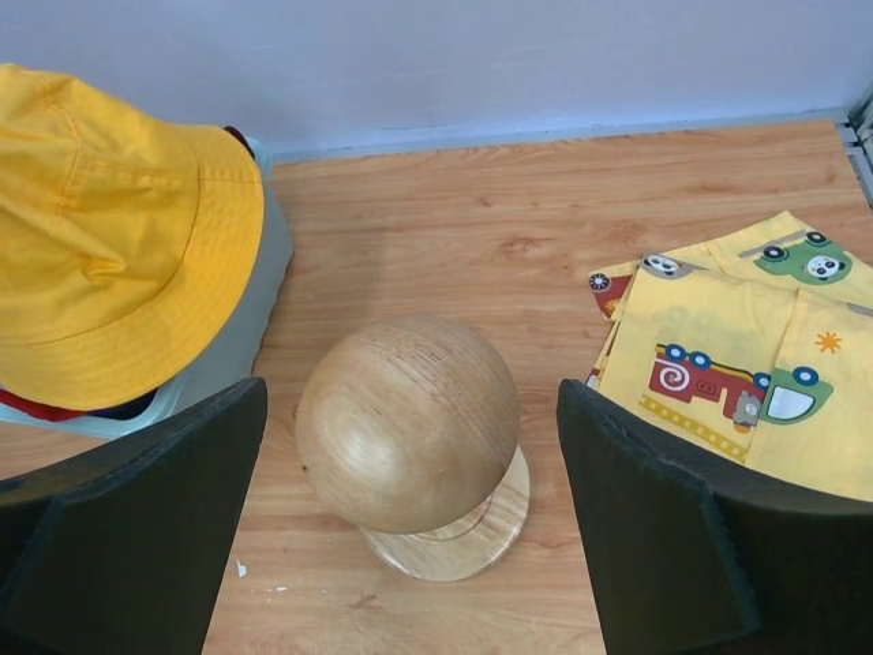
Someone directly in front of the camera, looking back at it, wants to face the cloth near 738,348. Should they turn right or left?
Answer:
left
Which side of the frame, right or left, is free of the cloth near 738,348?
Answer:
left
